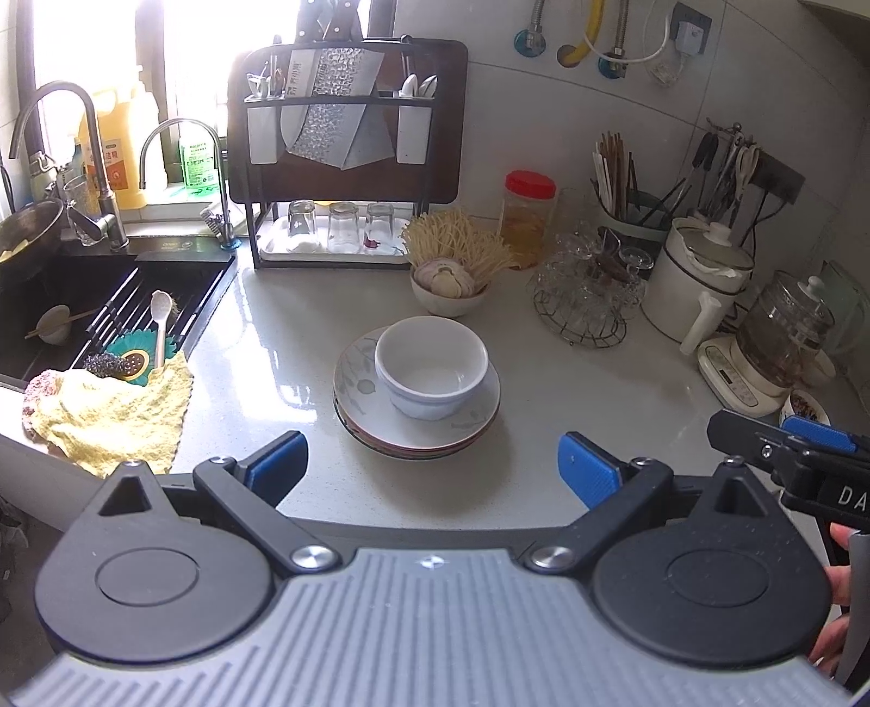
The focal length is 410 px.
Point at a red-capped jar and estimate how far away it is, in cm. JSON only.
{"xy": [530, 192], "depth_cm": 66.6}
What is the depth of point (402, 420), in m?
0.446
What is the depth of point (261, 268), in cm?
65.9
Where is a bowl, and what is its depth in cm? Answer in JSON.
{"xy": [430, 361], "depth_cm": 49.7}
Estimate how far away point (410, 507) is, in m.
0.393
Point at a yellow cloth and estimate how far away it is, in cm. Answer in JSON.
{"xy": [104, 423], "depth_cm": 37.7}
